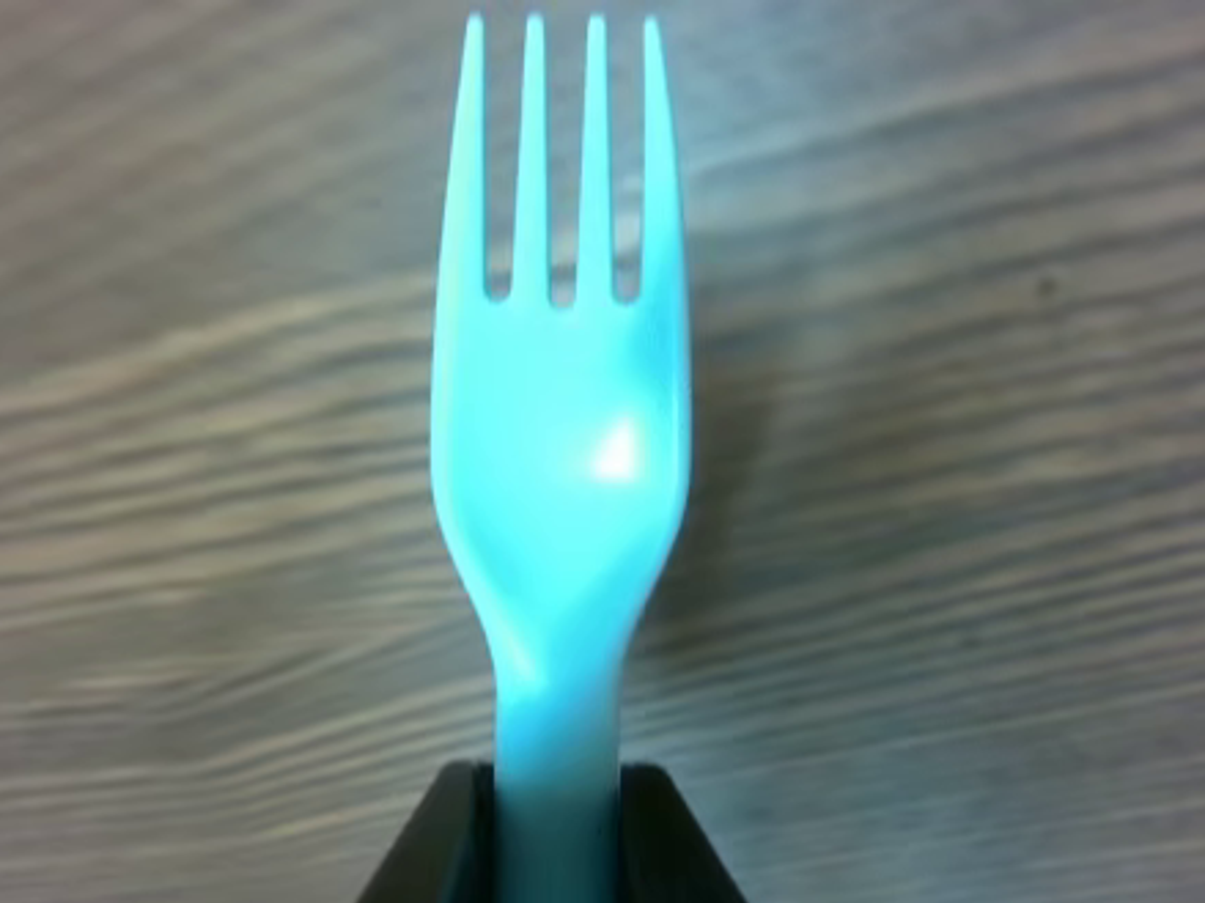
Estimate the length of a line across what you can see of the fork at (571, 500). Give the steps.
True size ≈ 2.7 cm
Endpoints: (435, 500), (684, 500)
Size in pixels = 684 - 435 = 249 px
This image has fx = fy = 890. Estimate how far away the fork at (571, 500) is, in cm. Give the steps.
Distance = focal length × true size / size in pixels = 890 × 2.7 / 249 = 9.7 cm
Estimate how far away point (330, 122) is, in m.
0.169
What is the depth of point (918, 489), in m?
0.161
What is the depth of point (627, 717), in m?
0.181
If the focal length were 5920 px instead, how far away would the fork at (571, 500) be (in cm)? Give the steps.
Distance = focal length × true size / size in pixels = 5920 × 2.7 / 249 = 64.2 cm
